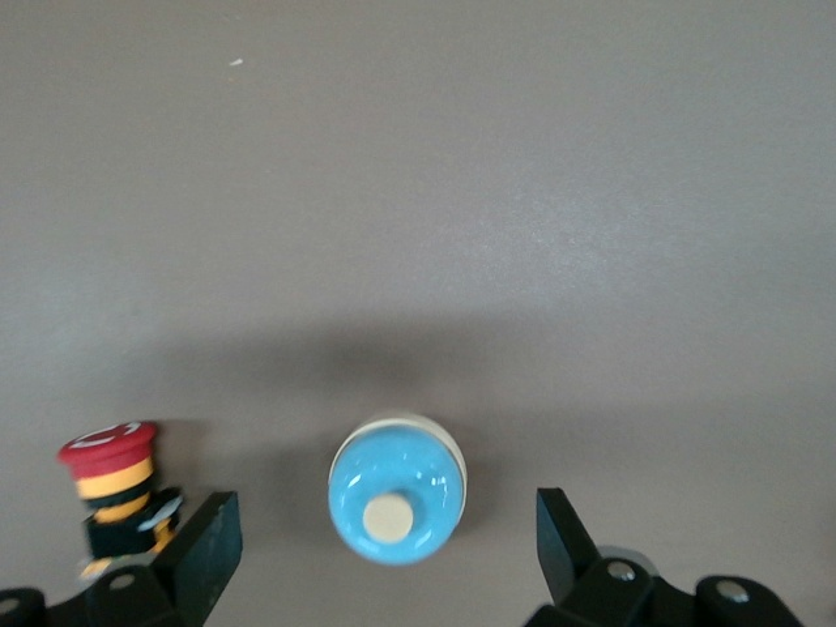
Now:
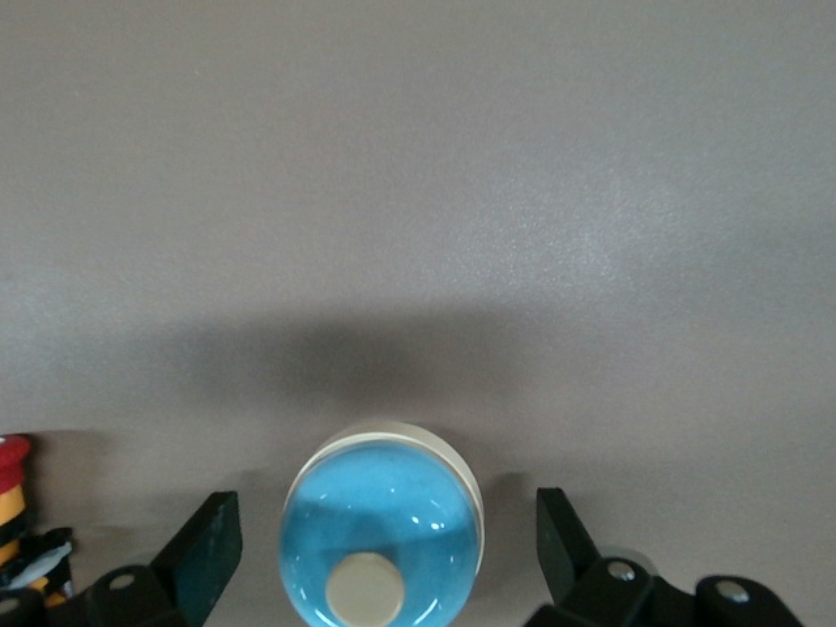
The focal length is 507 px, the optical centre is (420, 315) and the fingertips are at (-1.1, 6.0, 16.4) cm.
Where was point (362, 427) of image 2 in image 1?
[384, 415]
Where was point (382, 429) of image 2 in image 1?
[397, 416]
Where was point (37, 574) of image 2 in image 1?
[161, 517]
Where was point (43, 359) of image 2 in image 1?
[158, 368]
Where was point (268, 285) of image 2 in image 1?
[309, 301]
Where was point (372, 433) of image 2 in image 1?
[391, 419]
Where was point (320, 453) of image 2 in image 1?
[354, 434]
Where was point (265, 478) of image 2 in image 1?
[318, 451]
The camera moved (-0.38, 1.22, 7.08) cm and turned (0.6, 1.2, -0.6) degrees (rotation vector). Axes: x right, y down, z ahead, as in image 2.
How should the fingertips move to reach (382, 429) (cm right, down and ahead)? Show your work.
Match in image 1: (397, 416)
Lens distortion: small
With the camera's turn undone = (397, 416) rotated by (-0.6, -1.2, 0.6) degrees = (385, 421)
Parallax in y = 421 - 429 = -8 px, too small to triangulate
Depth ≈ 16.1 cm
Right of the camera = (x - centre x) * depth / focal length = (382 - 420) * 16.1 / 507 = -1.2 cm
Down from the camera = (y - centre y) * depth / focal length = (429 - 315) * 16.1 / 507 = 3.6 cm
From the fingertips = (right, down, depth) - fingertips = (-1.2, 3.6, 16.1) - (-1.1, 6.0, 16.4) = (-0.1, -2.4, -0.3) cm
Is that point where the fingertips would close? no
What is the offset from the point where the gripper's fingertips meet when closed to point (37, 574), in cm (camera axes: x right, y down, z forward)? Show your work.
Match in image 1: (161, 517)
Lens distortion: small
With the camera's turn undone = (161, 517) rotated by (-0.6, -1.2, 0.6) degrees = (144, 523)
Parallax in x = 144 - 37 = 107 px
Pixels from centre = 144 - 420 = -276 px
Depth = (focal length * move right - pixels from centre * move ahead) / parallax = (507 * (-0.38) - (-276) * 7.08) / 107 = (-192.66 - (-1954.08)) / 107 = 1761.42 / 107 = 16.5 cm
Right of the camera ≈ -12.6 cm
Down from the camera ≈ 8.6 cm
From the fingertips = (right, down, depth) - fingertips = (-12.6, 8.6, 16.5) - (-1.1, 6.0, 16.4) = (-11.5, 2.6, 0.1) cm
Is that point where the fingertips would close? no
